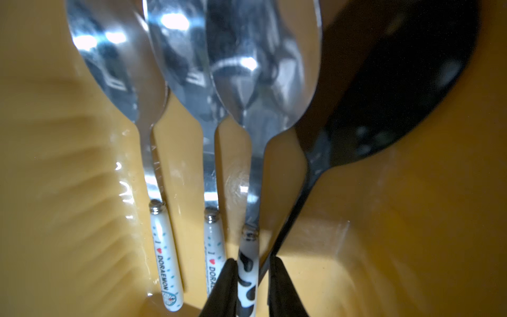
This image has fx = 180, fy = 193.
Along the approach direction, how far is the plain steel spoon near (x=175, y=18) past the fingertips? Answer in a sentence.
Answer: For the fingertips to be even with the plain steel spoon near (x=175, y=18), the arm must advance 1.1 cm.
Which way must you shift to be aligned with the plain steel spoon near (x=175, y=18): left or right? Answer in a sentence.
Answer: To grasp the plain steel spoon near (x=175, y=18), the jaws have to slide left.
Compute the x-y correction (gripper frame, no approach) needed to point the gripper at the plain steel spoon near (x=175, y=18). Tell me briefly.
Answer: It's 2.6 cm left and 10.2 cm up.
